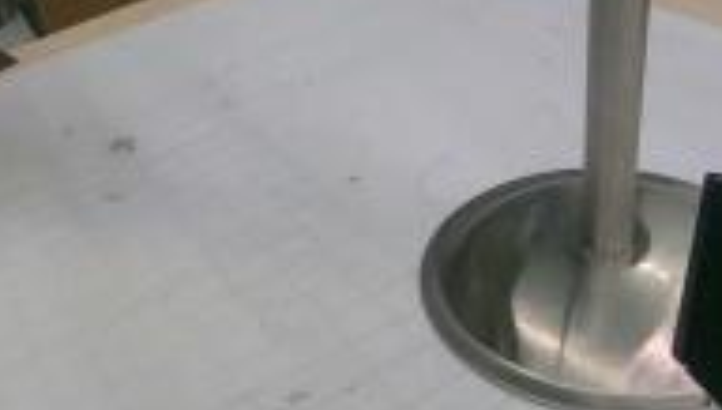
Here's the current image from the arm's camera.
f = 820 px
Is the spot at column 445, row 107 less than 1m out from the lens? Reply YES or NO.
YES

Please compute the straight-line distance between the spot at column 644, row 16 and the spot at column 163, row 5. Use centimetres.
roughly 47.7cm

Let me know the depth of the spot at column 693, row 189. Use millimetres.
393mm, roughly.

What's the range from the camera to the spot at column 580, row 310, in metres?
0.336m from the camera.

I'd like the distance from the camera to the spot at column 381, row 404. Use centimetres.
The camera is 31.7cm from the spot at column 381, row 404.

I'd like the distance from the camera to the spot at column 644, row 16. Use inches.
Roughly 11.3in from the viewpoint.

